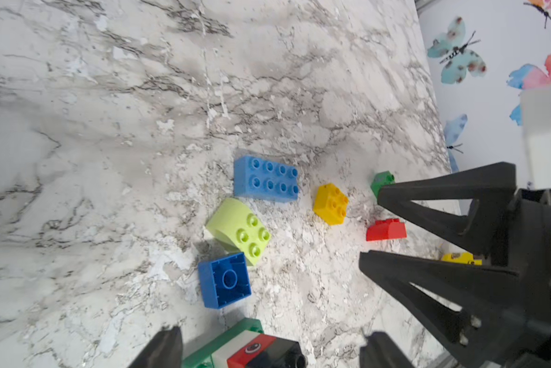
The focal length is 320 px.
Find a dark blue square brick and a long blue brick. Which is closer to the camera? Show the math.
Dark blue square brick: at (225, 281), depth: about 24.7 cm
Long blue brick: at (266, 179), depth: about 28.9 cm
Compare the depths: 24.7 < 28.9
Closer to the camera: dark blue square brick
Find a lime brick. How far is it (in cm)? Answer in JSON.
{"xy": [238, 228], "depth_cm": 25.9}
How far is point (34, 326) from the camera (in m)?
0.18
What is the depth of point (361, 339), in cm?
35.8
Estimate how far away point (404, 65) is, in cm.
64.6
